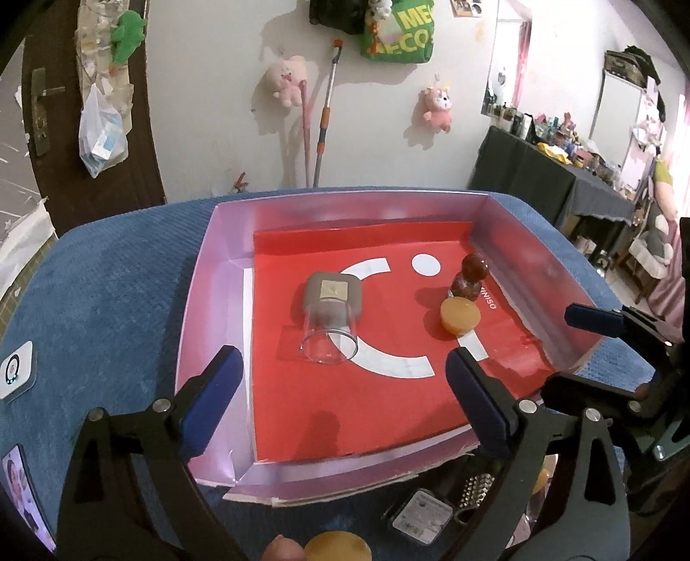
- Seen from the camera, which is farther off, the point at (143,277) or the point at (336,58)?
- Looks like the point at (336,58).
- How far is the point at (362,433) away from the point at (284,183) in millimetres?
- Roughly 1348 mm.
- Which of these two is further from the camera: the point at (174,241), the point at (406,335)?
- The point at (174,241) lies farther out.
- What's the as-the-crow-flies distance from the point at (174,241) to the point at (143,277) in millimetres?
- My estimate is 67 mm.
- Which one is less deep in the scene, the point at (362,433) or the point at (284,183)?
- The point at (362,433) is the nearer one.
